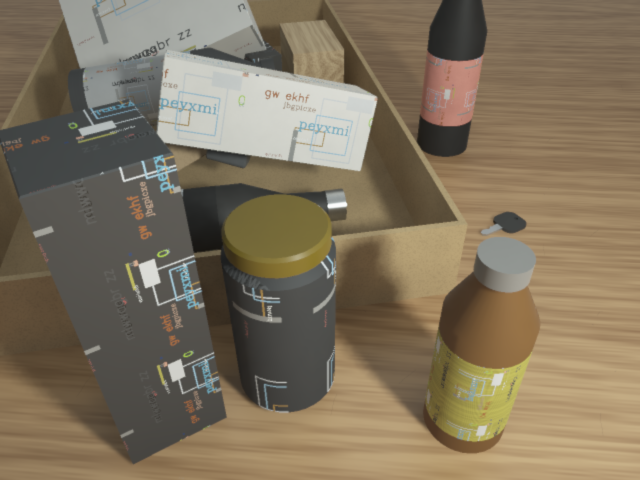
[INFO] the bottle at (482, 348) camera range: 12.1 in
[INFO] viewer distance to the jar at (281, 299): 12.5 in
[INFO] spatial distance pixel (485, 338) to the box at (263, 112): 11.1 in
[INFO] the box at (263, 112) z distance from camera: 19.2 in
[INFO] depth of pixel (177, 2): 25.6 in
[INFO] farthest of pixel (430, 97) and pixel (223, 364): Pixel (430, 97)
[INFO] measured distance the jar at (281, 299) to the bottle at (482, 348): 4.5 in
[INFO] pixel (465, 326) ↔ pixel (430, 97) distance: 14.9 in
